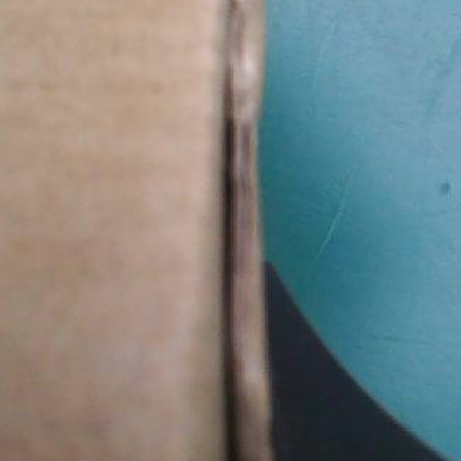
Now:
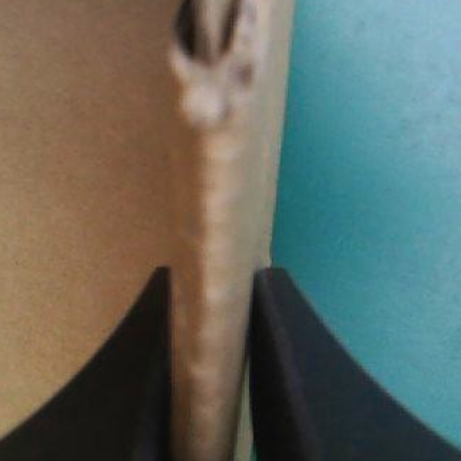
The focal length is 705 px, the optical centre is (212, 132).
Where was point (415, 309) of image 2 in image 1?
[398, 75]
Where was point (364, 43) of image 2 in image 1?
out of view
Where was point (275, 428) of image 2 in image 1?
on the gripper
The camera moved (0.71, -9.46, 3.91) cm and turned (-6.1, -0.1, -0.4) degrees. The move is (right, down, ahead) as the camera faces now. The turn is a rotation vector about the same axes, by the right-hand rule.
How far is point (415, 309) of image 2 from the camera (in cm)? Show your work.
Same point in image 1: (398, 75)
Lens distortion: small
Without the rotation = (398, 75) rotated by (6.1, 0.1, 0.4) degrees = (403, 0)
Parallax in y = 0 - 309 = -309 px
Pixels from centre = 0 - 132 = -132 px
Depth = (focal length · move down - pixels from centre · move ahead) / parallax = (705 · (-9.46) - (-132) · 3.91) / (-309) = (-6669.3 - (-516.12)) / (-309) = -6153.18 / (-309) = 19.9 cm
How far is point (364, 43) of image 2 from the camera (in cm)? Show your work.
Same point in image 1: out of view, so can't triangulate
Estimated depth ≈ 19.5 cm
